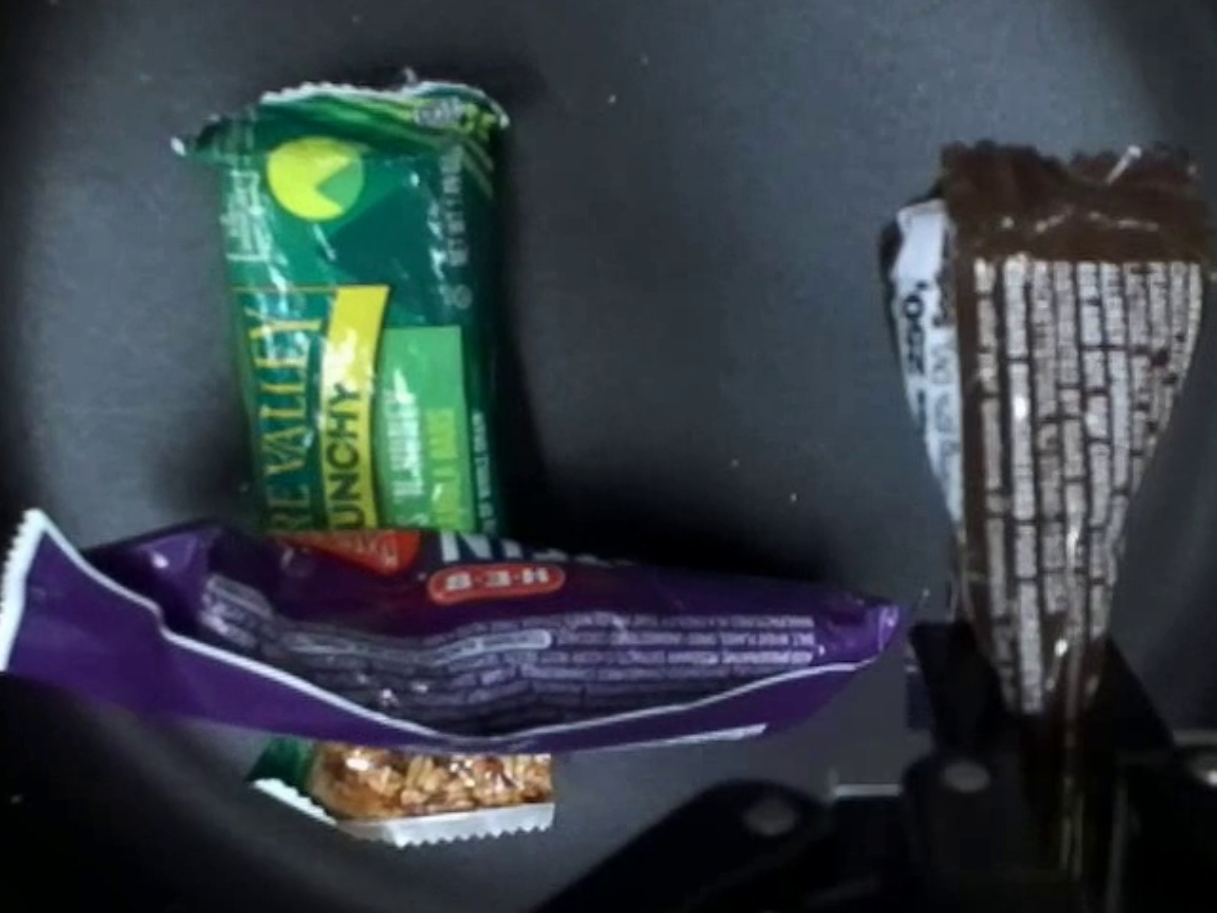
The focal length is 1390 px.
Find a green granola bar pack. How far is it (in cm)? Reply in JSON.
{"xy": [355, 166], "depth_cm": 21.6}
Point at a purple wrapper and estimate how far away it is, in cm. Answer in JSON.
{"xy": [380, 640], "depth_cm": 21.8}
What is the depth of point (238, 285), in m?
0.221
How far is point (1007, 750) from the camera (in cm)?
13.0
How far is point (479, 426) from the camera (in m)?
0.234
